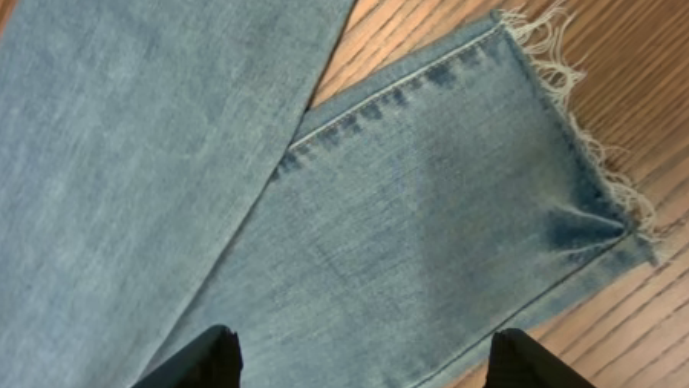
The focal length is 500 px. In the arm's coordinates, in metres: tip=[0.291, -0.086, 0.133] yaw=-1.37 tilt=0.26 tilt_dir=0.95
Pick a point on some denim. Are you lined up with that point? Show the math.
Denim: pixel (383, 220)
Going straight down, the gripper lands at: (419, 177)
Gap right in the picture ≈ -0.017 m
Gap up in the picture ≈ -0.022 m
Picture right, in the arm's axes = (cos(yaw), sin(yaw)) = (cos(-1.37), sin(-1.37)) = (0.199, -0.980)
Picture up, in the arm's axes = (-sin(yaw), cos(yaw)) = (0.980, 0.199)
Move = gap right · picture right + gap up · picture up = -0.017 · (0.199, -0.980) + (-0.022) · (0.980, 0.199) = (-0.025, 0.012) m
New position = tip + move = (0.291, -0.086) + (-0.025, 0.012) = (0.266, -0.074) m
Distance to move = √((-0.025)² + 0.012²) = 0.028 m
Lined up (within 0.02 m)? 0.028 ≥ 0.02, so no
